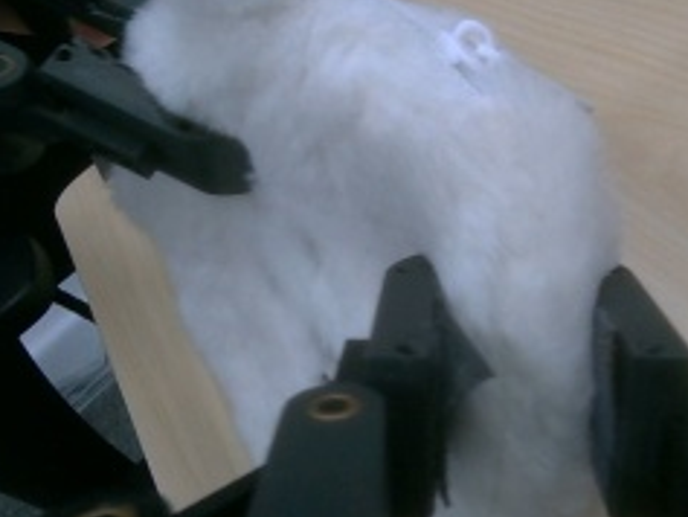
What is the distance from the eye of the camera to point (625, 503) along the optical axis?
7.4 cm

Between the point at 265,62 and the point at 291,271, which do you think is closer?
the point at 265,62

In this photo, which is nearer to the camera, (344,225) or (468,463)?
(468,463)

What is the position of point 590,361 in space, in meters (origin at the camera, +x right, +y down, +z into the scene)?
(0.034, 0.014, 0.083)

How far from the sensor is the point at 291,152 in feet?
0.398

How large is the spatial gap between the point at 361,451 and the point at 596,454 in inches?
1.50

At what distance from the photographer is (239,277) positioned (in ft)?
0.555

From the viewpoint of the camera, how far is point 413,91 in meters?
0.093

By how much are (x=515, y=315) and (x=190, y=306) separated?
0.119 meters

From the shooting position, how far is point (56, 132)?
0.504 feet

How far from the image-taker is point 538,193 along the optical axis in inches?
3.35

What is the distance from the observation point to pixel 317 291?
14.4cm

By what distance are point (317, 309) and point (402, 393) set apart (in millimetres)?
74

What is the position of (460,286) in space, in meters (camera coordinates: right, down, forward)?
(0.017, 0.004, 0.088)

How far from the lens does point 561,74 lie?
312mm

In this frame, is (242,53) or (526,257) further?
(242,53)

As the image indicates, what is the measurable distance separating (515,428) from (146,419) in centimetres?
26.6

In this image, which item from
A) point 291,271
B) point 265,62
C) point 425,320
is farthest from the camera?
point 291,271

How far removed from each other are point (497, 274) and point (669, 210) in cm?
18.8

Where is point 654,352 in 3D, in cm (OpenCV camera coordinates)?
(3.7, 1.1, 7.0)

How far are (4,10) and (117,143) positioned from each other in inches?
3.17

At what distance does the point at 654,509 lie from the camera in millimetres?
73

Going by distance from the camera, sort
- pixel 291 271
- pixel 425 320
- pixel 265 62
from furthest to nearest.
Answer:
pixel 291 271, pixel 265 62, pixel 425 320
